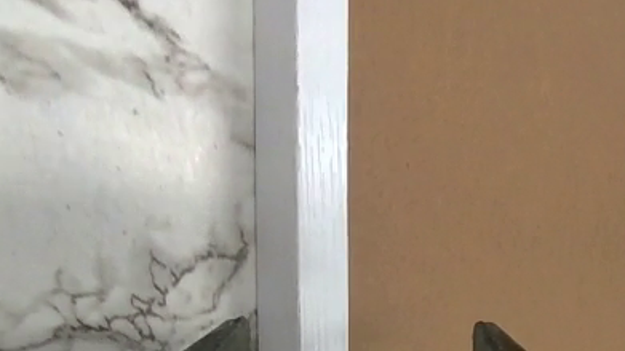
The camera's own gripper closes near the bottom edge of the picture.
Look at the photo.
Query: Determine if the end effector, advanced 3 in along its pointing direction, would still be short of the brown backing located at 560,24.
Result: yes
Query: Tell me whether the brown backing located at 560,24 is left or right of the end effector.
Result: right
